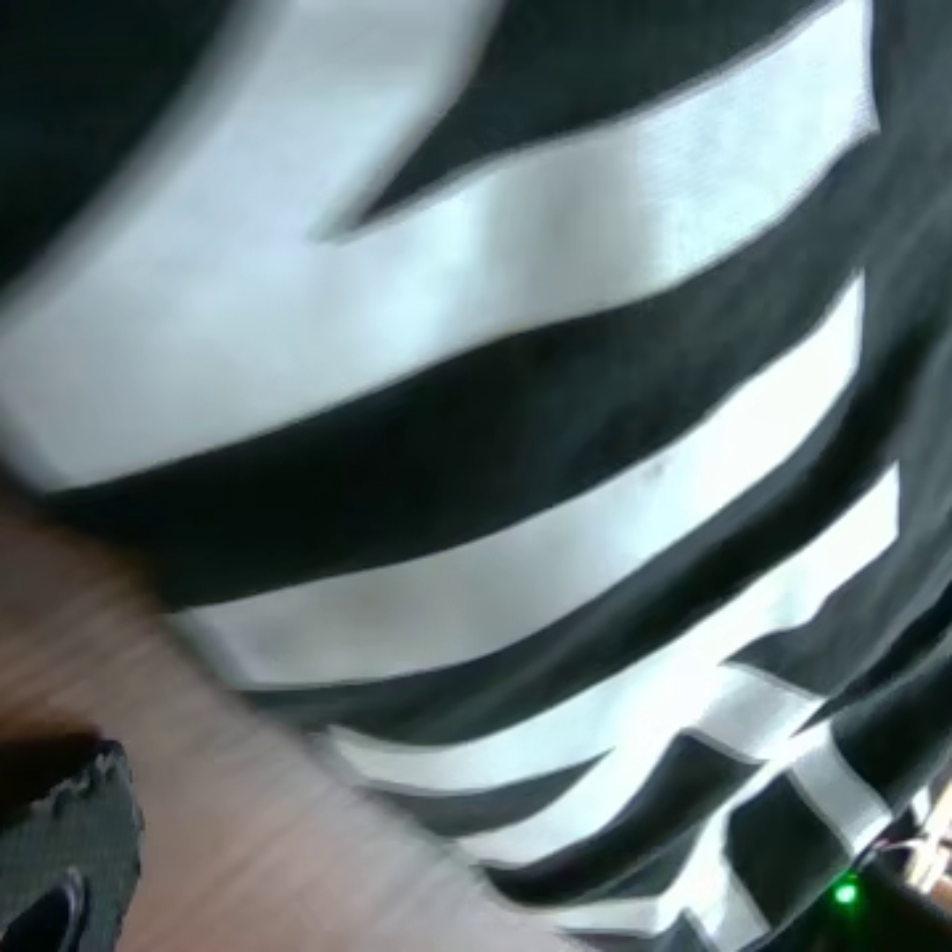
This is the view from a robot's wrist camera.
The horizontal offset in the image from the tool tip to the garment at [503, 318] is 0.3 cm to the left.
In the wrist camera image, pointing straight at the garment requires the gripper to move up.
